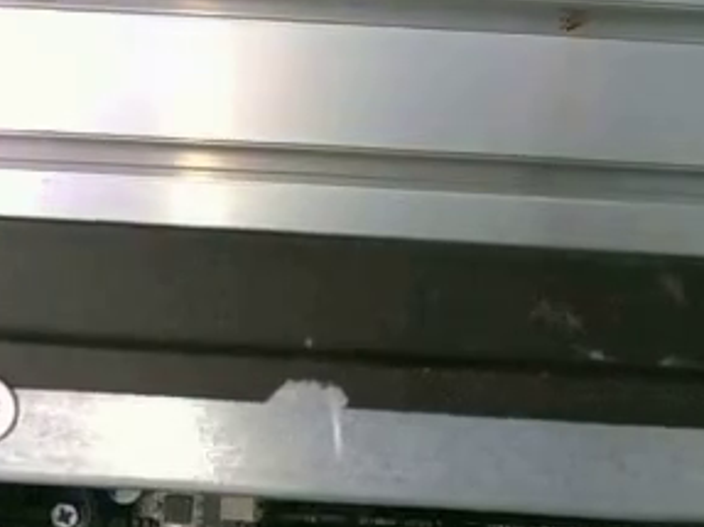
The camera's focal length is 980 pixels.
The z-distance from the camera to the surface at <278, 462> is 0.068 m.
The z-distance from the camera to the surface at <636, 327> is 0.065 m.
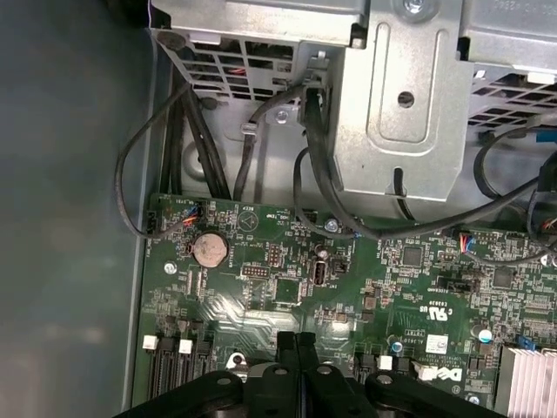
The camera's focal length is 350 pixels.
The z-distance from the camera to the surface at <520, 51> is 0.129 m.
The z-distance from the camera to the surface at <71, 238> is 0.135 m.
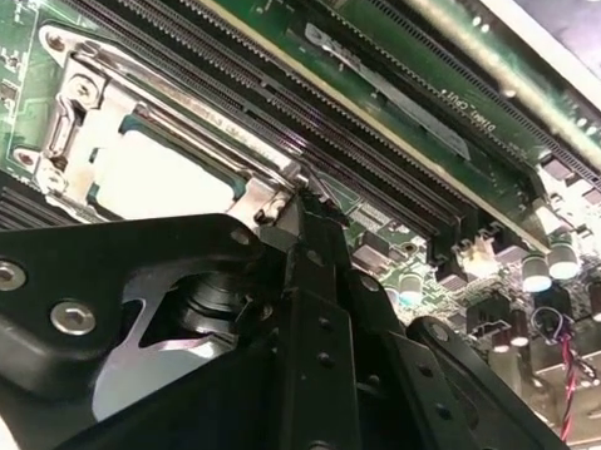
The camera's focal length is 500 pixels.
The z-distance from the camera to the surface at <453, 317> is 0.194 m.
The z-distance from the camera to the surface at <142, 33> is 0.128 m.
